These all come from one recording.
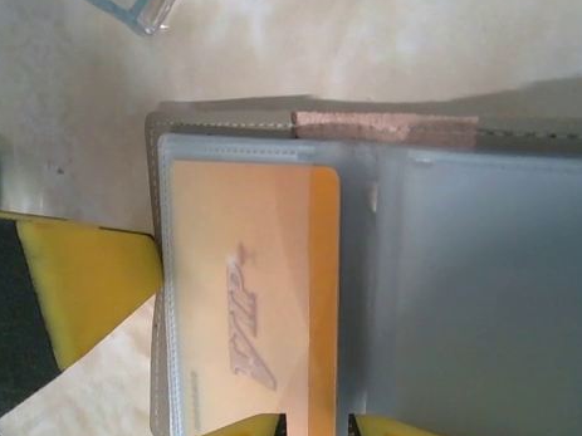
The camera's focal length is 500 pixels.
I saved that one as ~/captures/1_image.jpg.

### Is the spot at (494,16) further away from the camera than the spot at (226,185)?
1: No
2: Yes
1

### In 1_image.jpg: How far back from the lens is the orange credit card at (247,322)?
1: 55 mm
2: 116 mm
2

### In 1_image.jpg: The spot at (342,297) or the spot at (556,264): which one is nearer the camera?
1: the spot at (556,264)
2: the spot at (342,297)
1

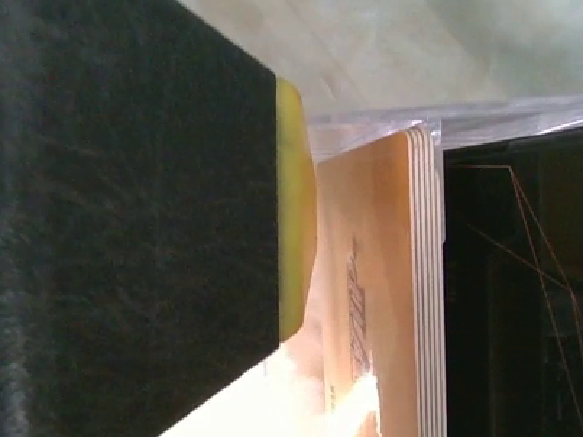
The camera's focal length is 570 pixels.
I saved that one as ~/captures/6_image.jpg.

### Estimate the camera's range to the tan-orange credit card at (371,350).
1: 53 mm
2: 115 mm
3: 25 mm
2

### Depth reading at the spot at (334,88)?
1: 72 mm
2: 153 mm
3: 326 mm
2

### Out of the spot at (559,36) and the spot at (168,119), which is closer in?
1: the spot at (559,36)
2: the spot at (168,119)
2

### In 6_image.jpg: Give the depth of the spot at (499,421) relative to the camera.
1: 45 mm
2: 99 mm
2

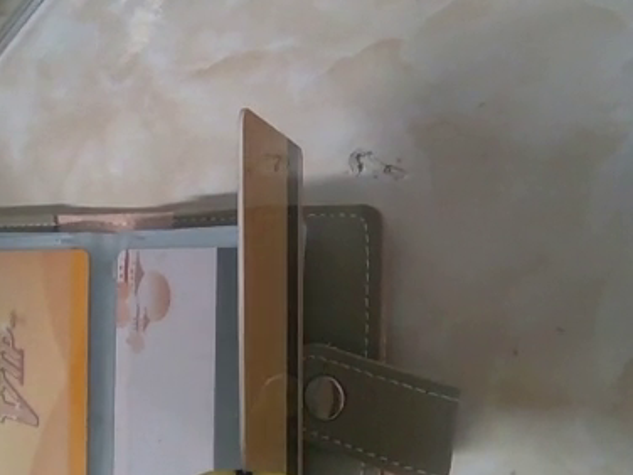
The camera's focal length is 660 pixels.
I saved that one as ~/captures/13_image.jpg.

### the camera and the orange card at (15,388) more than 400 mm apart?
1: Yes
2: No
2

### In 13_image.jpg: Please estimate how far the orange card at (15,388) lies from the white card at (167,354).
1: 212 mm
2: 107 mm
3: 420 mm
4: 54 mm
4

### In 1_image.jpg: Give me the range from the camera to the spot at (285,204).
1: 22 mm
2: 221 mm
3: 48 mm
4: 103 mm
4

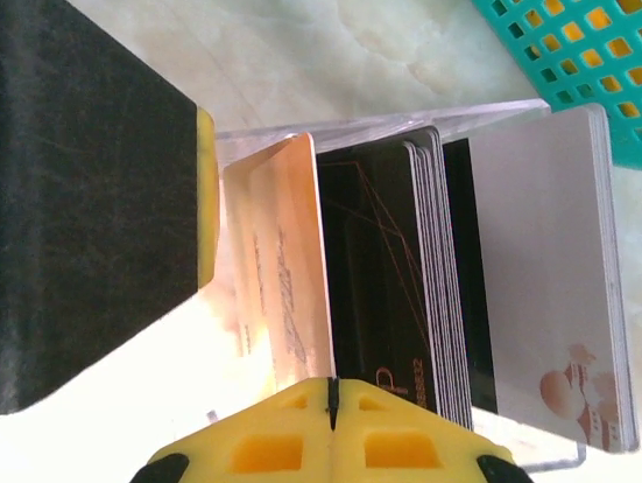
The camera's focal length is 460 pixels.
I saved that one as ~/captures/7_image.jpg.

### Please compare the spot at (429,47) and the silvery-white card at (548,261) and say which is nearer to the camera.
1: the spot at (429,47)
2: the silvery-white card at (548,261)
2

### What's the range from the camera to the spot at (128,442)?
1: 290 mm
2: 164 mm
2

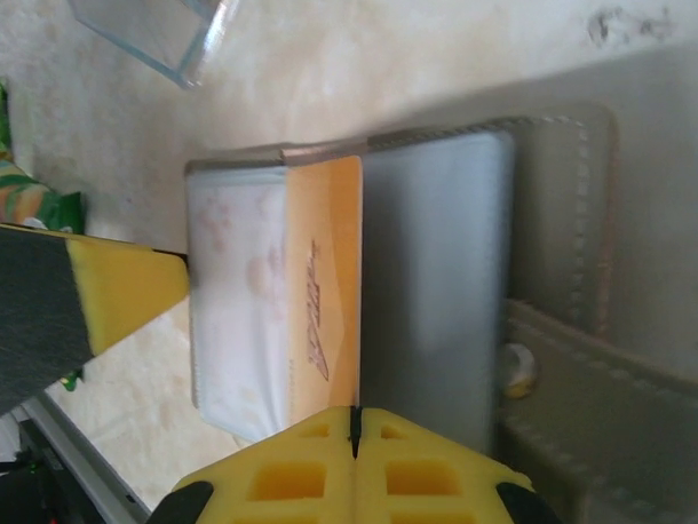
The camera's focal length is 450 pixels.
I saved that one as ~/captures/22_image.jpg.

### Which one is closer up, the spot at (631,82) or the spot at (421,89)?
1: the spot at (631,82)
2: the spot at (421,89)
1

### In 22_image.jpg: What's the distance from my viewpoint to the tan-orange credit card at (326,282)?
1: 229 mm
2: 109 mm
2

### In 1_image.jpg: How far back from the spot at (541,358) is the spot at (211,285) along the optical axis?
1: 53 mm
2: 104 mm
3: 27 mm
1

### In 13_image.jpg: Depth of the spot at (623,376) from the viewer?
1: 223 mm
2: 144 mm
2

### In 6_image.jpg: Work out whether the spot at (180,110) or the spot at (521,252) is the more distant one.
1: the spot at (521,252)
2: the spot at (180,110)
1

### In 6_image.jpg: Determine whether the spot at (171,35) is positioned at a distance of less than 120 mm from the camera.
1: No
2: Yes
2

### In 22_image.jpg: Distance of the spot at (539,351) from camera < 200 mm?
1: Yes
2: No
1

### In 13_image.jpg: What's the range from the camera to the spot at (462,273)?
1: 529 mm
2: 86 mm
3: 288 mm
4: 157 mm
4

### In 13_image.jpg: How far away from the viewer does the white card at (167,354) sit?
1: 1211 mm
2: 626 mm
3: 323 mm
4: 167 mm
4

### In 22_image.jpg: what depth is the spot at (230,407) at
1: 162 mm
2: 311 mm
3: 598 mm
1

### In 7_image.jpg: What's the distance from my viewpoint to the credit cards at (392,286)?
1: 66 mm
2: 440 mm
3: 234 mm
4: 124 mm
4

